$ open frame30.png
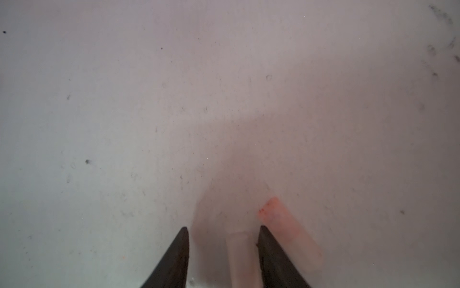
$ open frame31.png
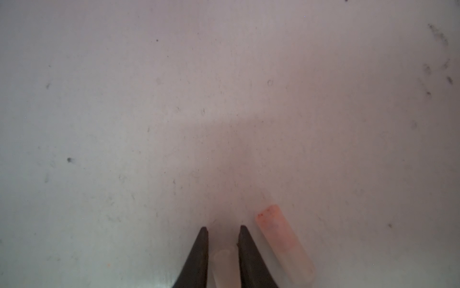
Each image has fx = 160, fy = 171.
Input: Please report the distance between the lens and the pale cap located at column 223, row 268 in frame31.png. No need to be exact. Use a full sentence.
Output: The pale cap located at column 223, row 268 in frame31.png has a depth from the camera of 96mm.
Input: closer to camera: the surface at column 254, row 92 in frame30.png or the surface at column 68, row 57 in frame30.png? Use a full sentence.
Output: Of the surface at column 254, row 92 in frame30.png and the surface at column 68, row 57 in frame30.png, nearest the camera position is the surface at column 254, row 92 in frame30.png.
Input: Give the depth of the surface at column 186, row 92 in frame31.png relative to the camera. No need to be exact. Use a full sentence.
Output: From where the picture was taken, the surface at column 186, row 92 in frame31.png is about 111mm away.
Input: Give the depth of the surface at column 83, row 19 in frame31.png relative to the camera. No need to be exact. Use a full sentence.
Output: Looking through the camera, the surface at column 83, row 19 in frame31.png is about 124mm away.
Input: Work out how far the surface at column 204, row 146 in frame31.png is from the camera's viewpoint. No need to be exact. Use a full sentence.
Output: The camera sees the surface at column 204, row 146 in frame31.png at a depth of 106mm.
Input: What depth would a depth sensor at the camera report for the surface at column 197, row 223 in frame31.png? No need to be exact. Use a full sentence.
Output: The camera sees the surface at column 197, row 223 in frame31.png at a depth of 100mm.
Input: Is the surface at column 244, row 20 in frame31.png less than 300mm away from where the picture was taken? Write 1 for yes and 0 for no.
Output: 1
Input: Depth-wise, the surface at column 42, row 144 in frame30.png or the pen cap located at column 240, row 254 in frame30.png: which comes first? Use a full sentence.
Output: Of the two, the surface at column 42, row 144 in frame30.png and the pen cap located at column 240, row 254 in frame30.png, the one nearest the camera is the pen cap located at column 240, row 254 in frame30.png.
